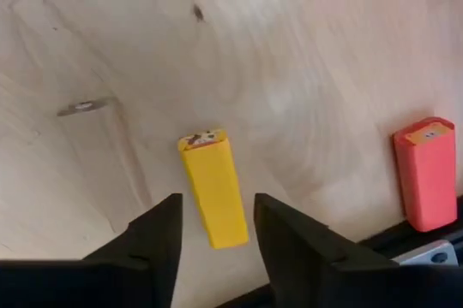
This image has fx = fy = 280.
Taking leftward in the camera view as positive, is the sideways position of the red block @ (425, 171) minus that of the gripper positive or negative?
negative

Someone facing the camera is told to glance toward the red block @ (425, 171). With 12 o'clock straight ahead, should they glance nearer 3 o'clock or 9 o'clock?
9 o'clock

